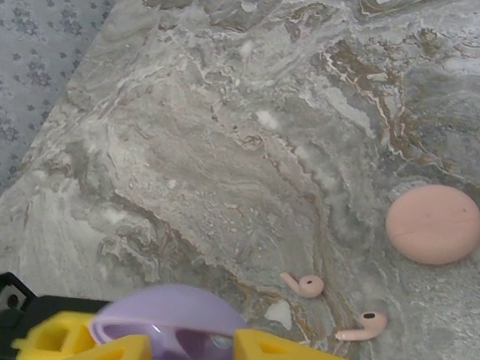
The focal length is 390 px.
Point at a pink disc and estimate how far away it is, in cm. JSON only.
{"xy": [435, 221], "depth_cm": 22.4}
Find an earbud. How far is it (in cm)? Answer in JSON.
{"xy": [372, 321], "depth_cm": 22.7}
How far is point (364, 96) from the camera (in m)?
0.31
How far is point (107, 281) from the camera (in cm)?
39.7
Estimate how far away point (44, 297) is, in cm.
14.2
